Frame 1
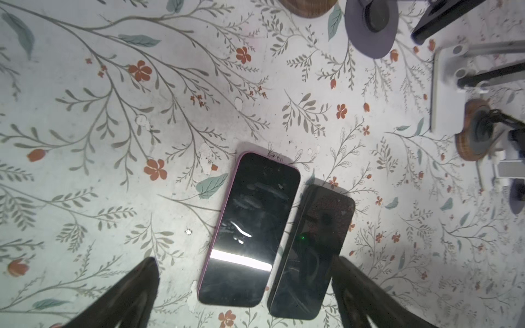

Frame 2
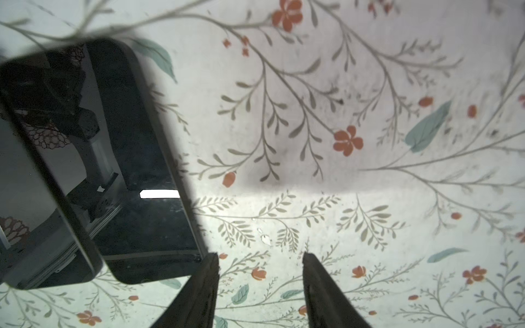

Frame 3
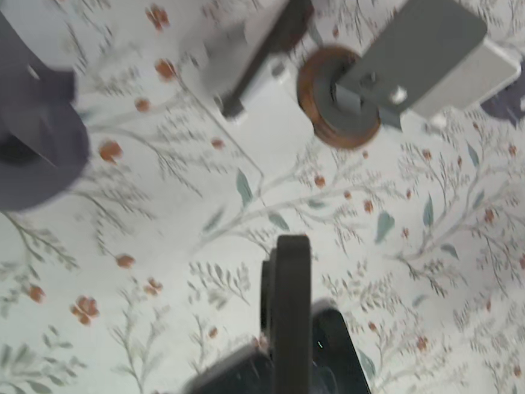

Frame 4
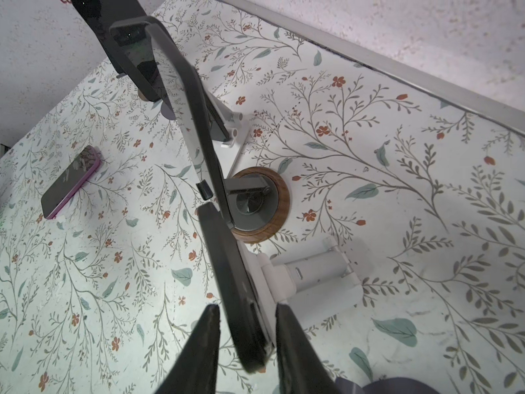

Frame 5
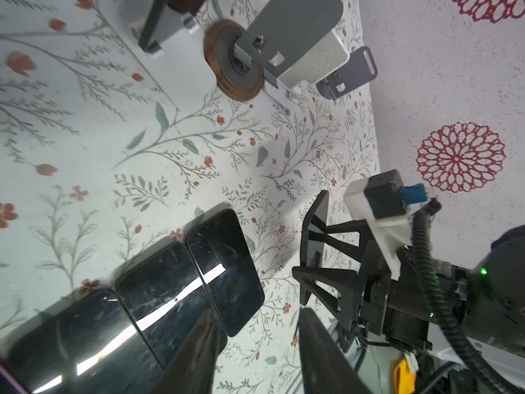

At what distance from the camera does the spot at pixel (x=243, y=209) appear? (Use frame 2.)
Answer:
I'd say 13.0 cm.
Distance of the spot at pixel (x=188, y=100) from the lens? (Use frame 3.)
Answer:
I'd estimate 33.2 cm.
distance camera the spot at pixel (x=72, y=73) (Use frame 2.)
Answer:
9.9 cm, roughly.
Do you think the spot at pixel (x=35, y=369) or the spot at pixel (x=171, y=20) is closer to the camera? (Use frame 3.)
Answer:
Closer: the spot at pixel (x=35, y=369)
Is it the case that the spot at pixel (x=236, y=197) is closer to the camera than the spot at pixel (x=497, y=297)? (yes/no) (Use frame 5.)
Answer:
No
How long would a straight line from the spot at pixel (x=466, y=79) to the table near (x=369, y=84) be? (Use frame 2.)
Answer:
I get 5.7 cm.
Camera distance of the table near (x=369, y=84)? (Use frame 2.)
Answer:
It's roughly 10.6 cm from the lens.
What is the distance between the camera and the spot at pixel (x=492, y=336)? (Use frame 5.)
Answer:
The camera is 16.8 cm from the spot at pixel (x=492, y=336).
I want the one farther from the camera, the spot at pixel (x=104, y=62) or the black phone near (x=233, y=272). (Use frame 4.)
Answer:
The spot at pixel (x=104, y=62) is the farther one.
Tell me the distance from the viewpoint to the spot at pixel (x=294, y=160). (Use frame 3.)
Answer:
I'd estimate 35.9 cm.
